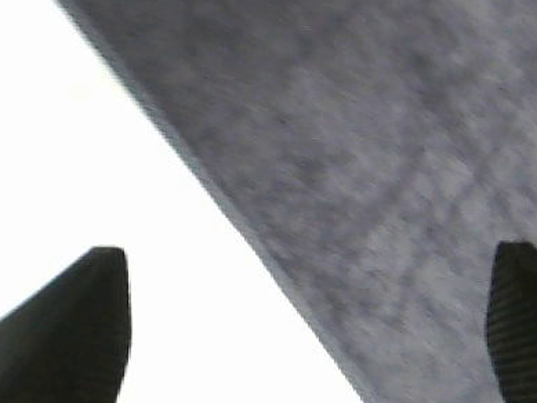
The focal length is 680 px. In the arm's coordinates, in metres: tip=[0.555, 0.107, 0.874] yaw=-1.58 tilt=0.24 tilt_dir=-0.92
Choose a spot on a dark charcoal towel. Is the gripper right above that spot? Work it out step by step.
Dark charcoal towel: pixel (424, 37)
Going straight down, the gripper lands at: (229, 115)
Offset right in the image ≈ 0.077 m
Offset up in the image ≈ 0.030 m
Image right, in the arm's axes = (cos(yaw), sin(yaw)) = (cos(-1.58), sin(-1.58)) = (-0.009, -1.000)
Image up, in the arm's axes = (-sin(yaw), cos(yaw)) = (1.000, -0.009)
Move = offset right × image right + offset up × image up = 0.077 × (-0.009, -1.000) + 0.030 × (1.000, -0.009) = (0.029, -0.077) m
Target = tip + move = (0.555, 0.107) + (0.029, -0.077) = (0.584, 0.030) m
Distance to move = √(0.029² + (-0.077)²) = 0.082 m
Lined up (within 0.02 m)? 0.082 ≥ 0.02, so no
